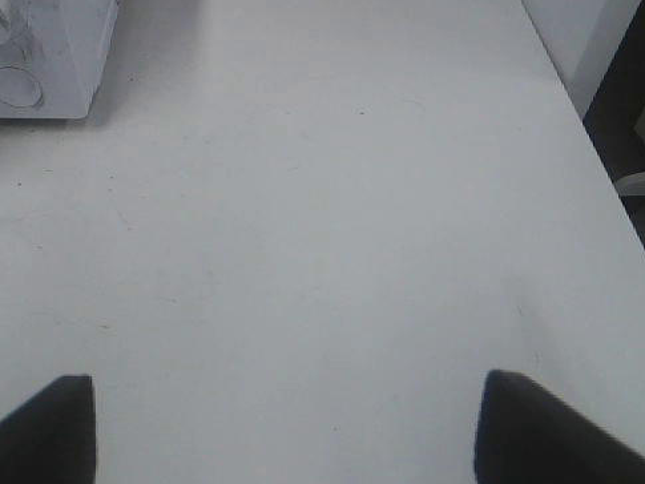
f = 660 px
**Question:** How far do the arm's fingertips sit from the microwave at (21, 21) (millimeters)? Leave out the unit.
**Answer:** 409

